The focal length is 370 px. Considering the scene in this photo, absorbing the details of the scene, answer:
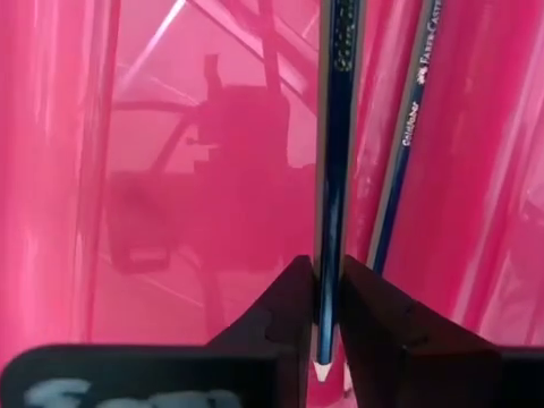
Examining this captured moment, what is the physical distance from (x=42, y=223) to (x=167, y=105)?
0.061 m

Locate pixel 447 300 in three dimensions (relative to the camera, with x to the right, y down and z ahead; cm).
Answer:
(6.6, 3.6, 13.5)

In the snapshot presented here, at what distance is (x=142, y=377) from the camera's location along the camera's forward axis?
3.6 cm

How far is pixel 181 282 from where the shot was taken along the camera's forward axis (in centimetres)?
13.7

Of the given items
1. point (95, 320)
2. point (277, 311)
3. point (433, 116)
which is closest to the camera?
point (277, 311)

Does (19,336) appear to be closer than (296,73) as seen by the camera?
No

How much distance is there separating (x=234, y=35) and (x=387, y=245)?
0.290 feet

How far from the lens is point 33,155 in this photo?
127 millimetres

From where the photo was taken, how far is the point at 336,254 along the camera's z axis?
0.096 m

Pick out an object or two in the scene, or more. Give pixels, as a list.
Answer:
- dark blue pencil (333,170)

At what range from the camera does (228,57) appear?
12.1 cm

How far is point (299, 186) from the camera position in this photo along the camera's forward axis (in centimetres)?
13.0

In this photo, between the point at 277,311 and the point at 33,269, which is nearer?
the point at 277,311

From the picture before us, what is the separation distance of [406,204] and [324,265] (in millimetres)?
47

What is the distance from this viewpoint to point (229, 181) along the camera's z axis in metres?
0.130

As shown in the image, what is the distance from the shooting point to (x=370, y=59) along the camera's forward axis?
118 millimetres

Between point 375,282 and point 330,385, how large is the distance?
7.9cm

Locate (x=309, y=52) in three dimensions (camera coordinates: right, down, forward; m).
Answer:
(0.013, -0.049, 0.120)
